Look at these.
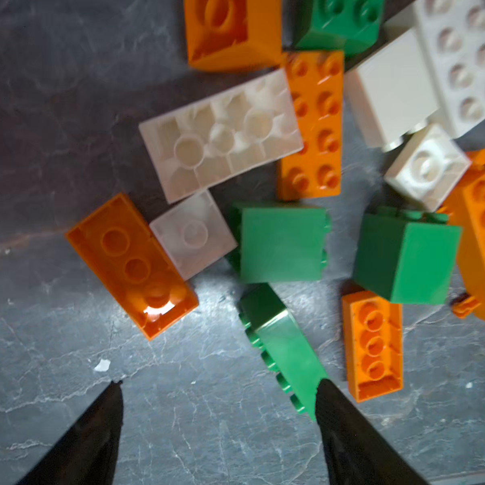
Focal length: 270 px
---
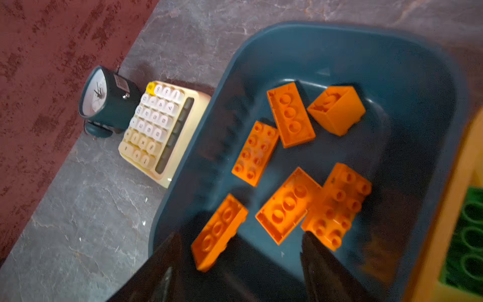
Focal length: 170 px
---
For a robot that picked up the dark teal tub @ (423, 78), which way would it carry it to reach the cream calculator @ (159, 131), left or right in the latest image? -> left
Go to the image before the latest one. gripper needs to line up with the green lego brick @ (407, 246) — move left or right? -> right
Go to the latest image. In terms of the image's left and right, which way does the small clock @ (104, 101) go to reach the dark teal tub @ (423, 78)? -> right
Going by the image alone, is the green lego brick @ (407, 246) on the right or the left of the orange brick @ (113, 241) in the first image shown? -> right
